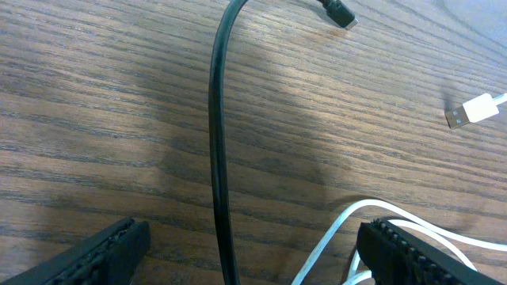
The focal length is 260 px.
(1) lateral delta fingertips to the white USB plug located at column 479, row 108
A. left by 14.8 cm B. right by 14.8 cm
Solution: B. right by 14.8 cm
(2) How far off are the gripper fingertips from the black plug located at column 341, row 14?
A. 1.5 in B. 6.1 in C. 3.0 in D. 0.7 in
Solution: B. 6.1 in
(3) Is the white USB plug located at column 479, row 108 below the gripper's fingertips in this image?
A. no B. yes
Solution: A. no
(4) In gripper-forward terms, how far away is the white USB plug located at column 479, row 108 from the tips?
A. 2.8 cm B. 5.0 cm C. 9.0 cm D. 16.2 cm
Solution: C. 9.0 cm
